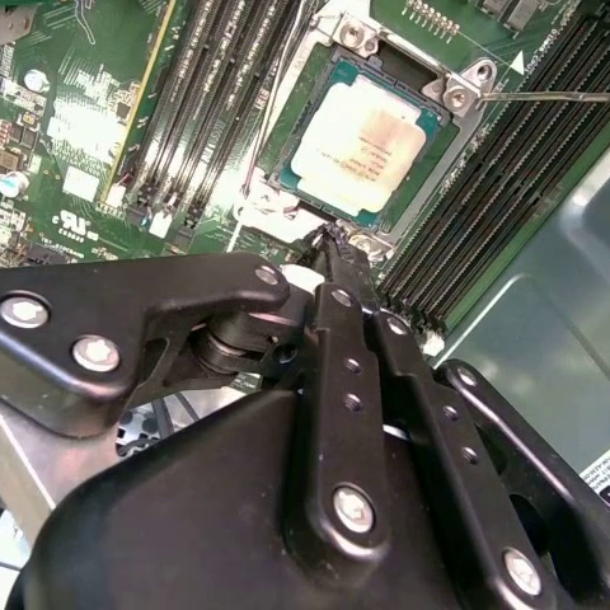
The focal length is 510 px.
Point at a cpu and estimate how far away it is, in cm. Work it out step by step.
Pixel: (366, 144)
Opposite edges: (325, 202), (391, 92)
Apparent size = √((391 − 325)² + (202 − 92)²) = 128 px
True size ≈ 4.9 cm
Depth = focal length × true size ÷ apparent size = 510 × 4.9 ÷ 128 = 19.5 cm
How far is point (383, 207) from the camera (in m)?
0.213
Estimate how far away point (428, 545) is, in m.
0.075
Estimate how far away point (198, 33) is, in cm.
18.0
